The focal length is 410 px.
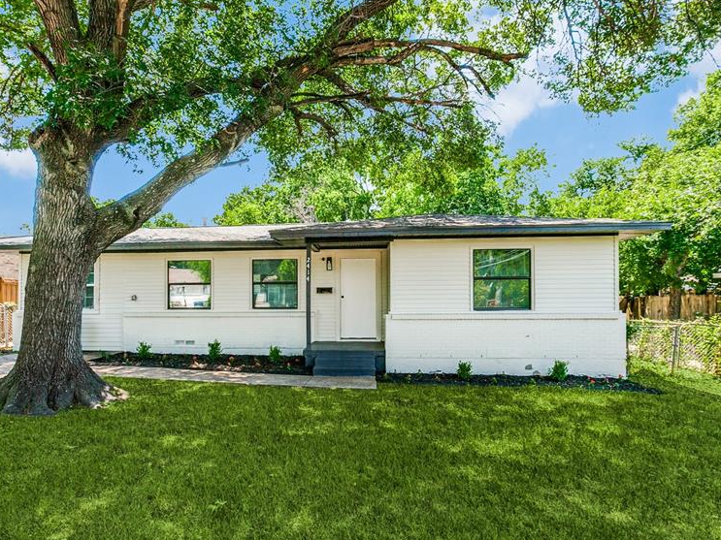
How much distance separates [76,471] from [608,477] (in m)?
4.81

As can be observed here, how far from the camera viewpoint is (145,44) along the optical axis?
18.0ft

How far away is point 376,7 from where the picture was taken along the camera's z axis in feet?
21.1

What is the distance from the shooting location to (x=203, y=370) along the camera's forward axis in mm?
8221

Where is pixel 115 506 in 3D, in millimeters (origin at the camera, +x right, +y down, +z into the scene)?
(-1878, 1809, 2995)

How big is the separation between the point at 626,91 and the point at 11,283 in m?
18.9

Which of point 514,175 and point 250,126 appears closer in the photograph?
point 250,126

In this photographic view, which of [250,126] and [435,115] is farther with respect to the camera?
[435,115]

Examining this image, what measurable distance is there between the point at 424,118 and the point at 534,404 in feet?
20.5

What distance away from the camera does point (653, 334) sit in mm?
10420

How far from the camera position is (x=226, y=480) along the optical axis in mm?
3519

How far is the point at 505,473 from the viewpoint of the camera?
3.91 metres

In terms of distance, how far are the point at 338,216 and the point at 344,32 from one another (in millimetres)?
14868

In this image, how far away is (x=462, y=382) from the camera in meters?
7.85

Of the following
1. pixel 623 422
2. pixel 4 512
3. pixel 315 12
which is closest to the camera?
pixel 4 512

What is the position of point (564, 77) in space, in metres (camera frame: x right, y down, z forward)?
(3.78, -3.64, 8.18)

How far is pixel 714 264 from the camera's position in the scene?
13.0 m

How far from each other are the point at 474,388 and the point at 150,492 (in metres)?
5.47

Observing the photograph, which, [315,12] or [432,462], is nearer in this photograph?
[432,462]

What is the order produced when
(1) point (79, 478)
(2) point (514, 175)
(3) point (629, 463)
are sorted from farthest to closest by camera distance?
(2) point (514, 175) → (3) point (629, 463) → (1) point (79, 478)

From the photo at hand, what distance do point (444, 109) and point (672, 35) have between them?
3.84 m

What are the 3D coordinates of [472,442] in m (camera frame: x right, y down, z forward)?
(1.19, 1.89, 4.67)

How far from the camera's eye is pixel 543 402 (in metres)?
6.50
